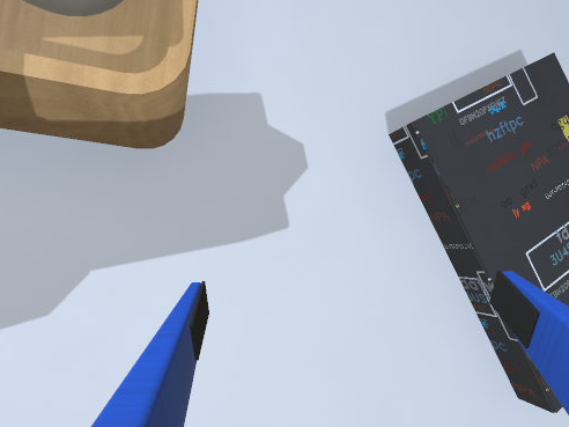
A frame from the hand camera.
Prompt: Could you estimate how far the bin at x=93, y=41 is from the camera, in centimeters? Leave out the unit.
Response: 17.3

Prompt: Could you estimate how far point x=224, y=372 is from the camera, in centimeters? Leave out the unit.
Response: 17.9

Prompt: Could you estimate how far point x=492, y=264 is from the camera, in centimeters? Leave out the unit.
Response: 20.2

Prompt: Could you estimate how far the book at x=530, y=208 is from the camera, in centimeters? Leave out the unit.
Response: 21.4

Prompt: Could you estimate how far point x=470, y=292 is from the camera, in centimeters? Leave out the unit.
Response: 22.0

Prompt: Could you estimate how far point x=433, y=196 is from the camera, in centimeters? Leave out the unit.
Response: 20.9

